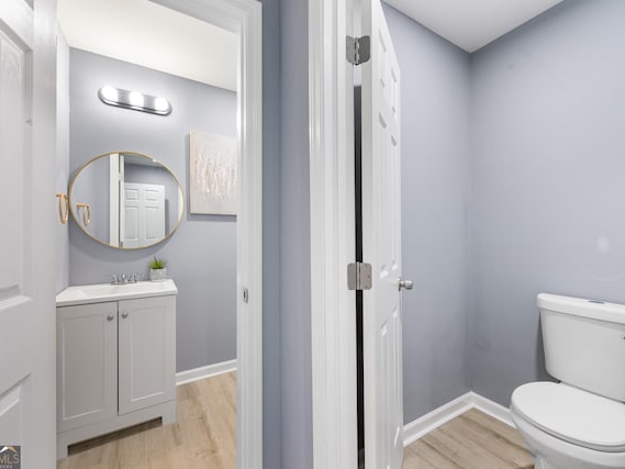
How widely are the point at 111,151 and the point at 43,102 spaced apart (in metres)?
1.70

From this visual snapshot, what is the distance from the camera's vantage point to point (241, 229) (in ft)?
3.71

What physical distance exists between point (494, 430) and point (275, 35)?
2464mm

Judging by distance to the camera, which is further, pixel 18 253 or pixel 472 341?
pixel 472 341

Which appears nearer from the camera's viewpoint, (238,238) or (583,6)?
(238,238)

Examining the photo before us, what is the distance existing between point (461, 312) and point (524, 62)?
1634 mm

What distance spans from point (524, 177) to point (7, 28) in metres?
2.33

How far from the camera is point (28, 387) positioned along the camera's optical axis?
672 mm

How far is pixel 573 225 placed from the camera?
64.7 inches

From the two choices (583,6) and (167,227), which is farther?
(167,227)

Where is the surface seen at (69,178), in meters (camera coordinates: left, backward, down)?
(1.74, -2.01, -0.40)

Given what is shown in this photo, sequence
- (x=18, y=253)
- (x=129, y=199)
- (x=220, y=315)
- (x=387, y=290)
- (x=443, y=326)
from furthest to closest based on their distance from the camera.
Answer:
(x=220, y=315) → (x=129, y=199) → (x=443, y=326) → (x=387, y=290) → (x=18, y=253)

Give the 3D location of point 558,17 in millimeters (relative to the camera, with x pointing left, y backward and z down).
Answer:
(-1379, -1682, -1223)

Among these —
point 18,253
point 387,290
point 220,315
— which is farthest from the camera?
point 220,315

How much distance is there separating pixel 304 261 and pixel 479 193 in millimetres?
1625

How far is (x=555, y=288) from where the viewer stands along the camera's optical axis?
5.58 feet

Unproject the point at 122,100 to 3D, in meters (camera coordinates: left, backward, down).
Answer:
(1.46, -2.16, -1.03)

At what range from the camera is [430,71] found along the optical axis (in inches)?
72.8

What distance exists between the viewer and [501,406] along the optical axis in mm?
1915

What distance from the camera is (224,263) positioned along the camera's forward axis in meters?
2.67

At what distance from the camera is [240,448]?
110 cm

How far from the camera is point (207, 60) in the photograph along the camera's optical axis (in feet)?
7.28

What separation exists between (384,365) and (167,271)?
77.9 inches
